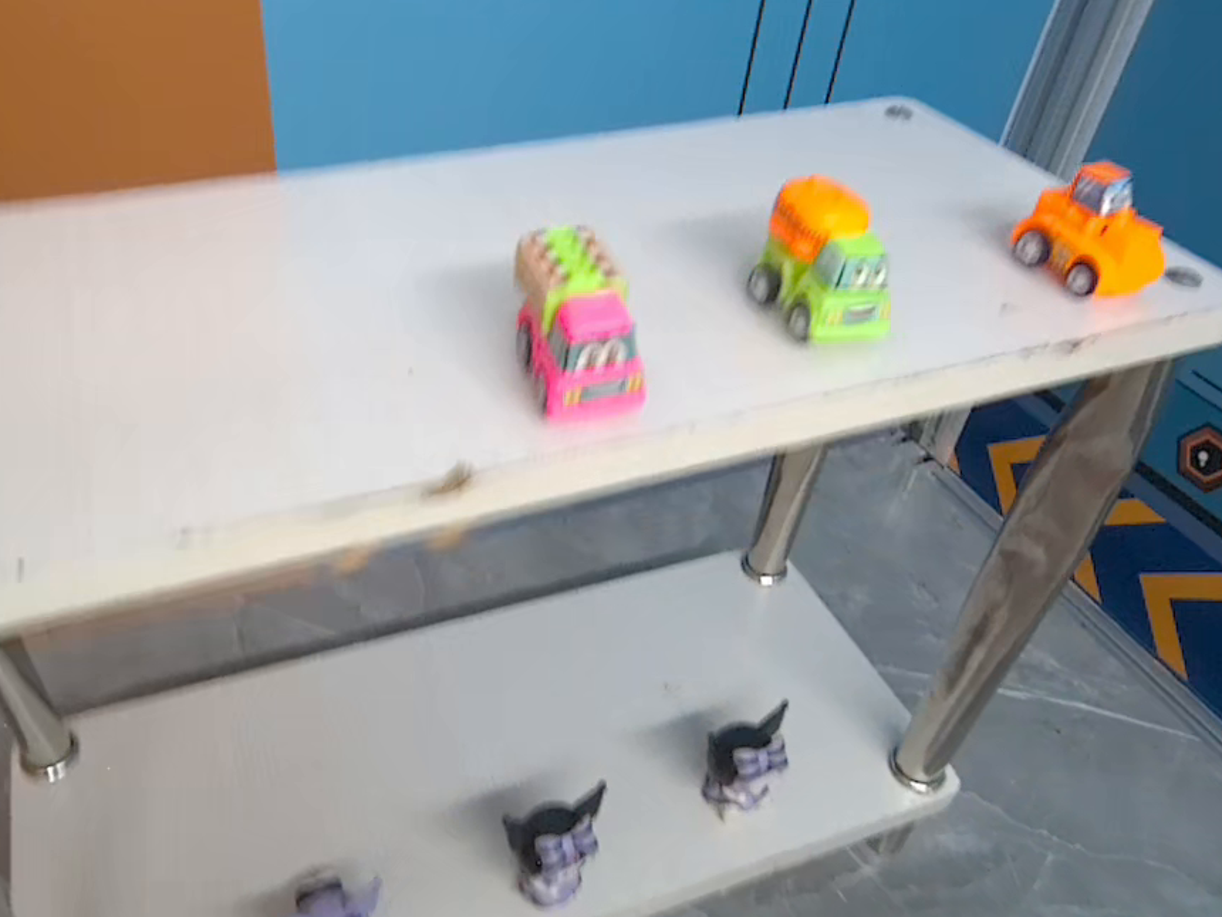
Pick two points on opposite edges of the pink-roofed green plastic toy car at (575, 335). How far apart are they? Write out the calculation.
Physical size ≈ 5.6 cm
Endpoints: (554, 227), (591, 417)
Size in the image = √((591 - 554)² + (417 - 227)²) = 194 px
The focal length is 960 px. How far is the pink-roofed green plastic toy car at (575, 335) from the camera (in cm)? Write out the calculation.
Depth = focal length · physical size / size in the image = 960 · 5.6 / 194 = 27.7 cm
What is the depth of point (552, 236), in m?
0.284
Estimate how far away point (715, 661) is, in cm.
59.1
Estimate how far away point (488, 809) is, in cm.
51.4
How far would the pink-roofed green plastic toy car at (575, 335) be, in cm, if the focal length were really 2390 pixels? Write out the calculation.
Depth = focal length · physical size / size in the image = 2390 · 5.6 / 194 = 69.0 cm
